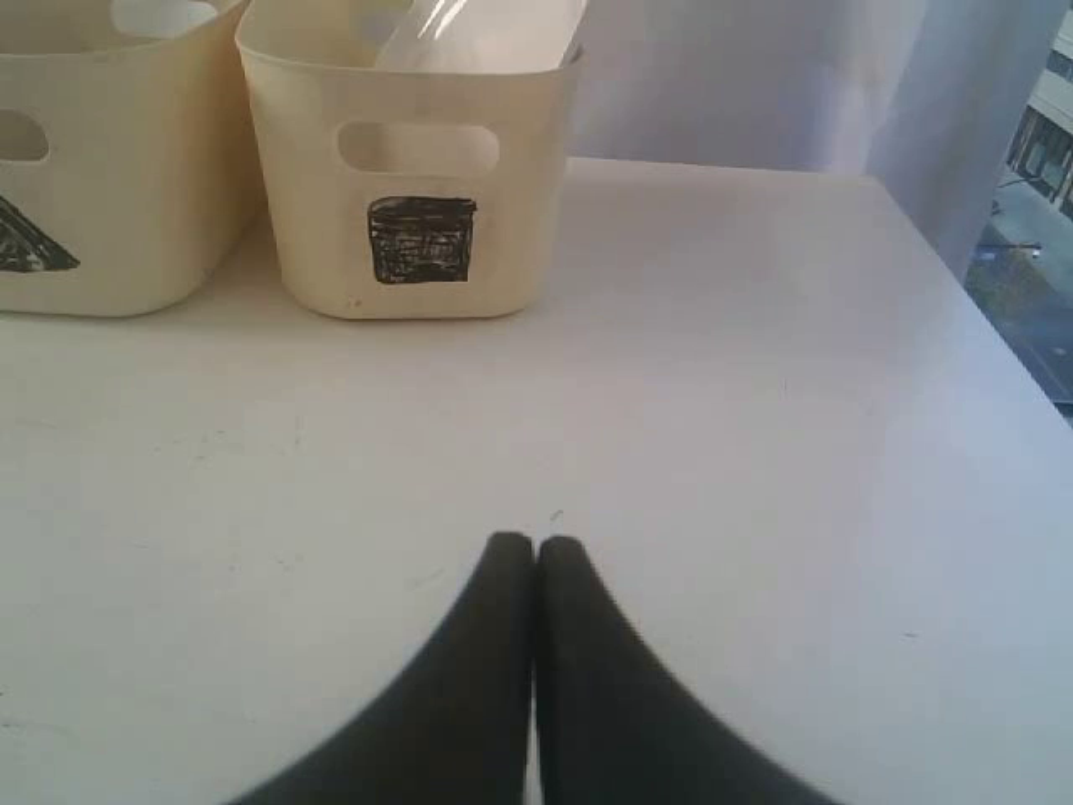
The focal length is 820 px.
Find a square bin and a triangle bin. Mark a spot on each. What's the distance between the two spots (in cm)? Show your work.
Square bin: pixel (413, 183), depth ≈ 43.2 cm
Triangle bin: pixel (101, 183), depth ≈ 42.6 cm
Gap across the image ≈ 15.8 cm
Depth gap = 43.2 - 42.6 = 0.6 cm
Distance = sqrt(gap across the image^2 + depth gap^2) = sqrt(15.8^2 + 0.6^2) = 15.8 cm
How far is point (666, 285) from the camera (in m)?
0.541
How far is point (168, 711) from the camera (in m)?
0.277
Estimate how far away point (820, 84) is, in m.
0.717
